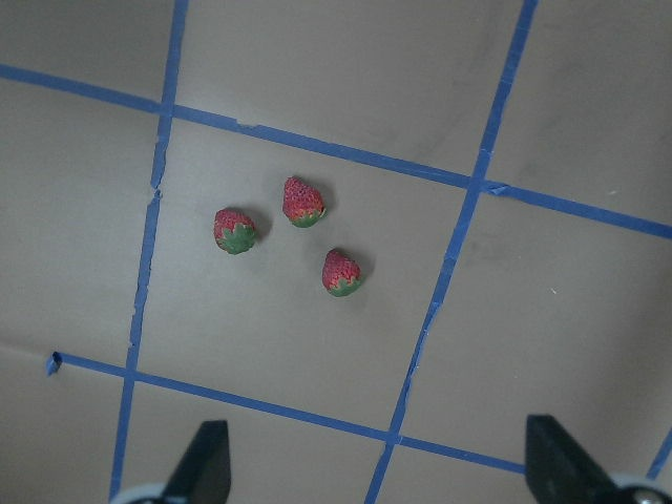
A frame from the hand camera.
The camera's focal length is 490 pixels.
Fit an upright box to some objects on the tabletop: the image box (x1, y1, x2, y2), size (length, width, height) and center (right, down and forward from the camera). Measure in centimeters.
1. red strawberry: [282, 177, 326, 228]; [3.5, 2.9, 2.8]; [-2.3, -3.8, 37.1] cm
2. red strawberry: [213, 209, 256, 254]; [3.0, 3.0, 3.1]; [-7.6, -1.7, 37.9] cm
3. red strawberry: [322, 250, 361, 297]; [3.0, 2.9, 3.0]; [0.5, 1.5, 38.4] cm

